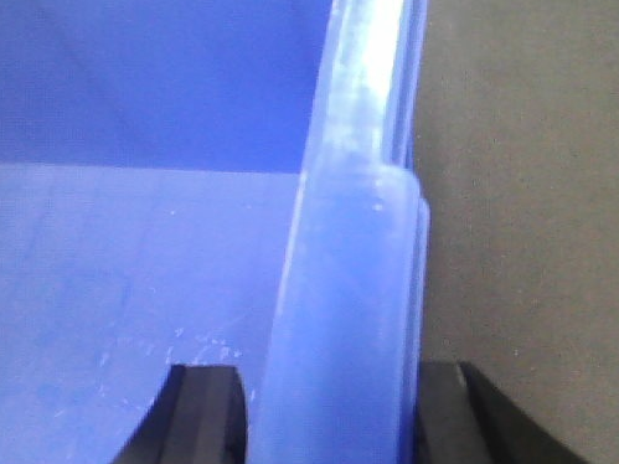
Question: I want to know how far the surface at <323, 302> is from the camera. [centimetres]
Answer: Estimated at 9.4 centimetres.

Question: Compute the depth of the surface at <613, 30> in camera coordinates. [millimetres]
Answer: I'd say 645 millimetres.

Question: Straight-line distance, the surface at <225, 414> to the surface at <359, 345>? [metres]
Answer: I get 0.023 metres.

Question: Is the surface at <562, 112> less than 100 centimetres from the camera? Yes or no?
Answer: yes

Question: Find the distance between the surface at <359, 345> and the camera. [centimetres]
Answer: It's roughly 9.2 centimetres from the lens.

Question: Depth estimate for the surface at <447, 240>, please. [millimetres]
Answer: 516 millimetres, roughly.

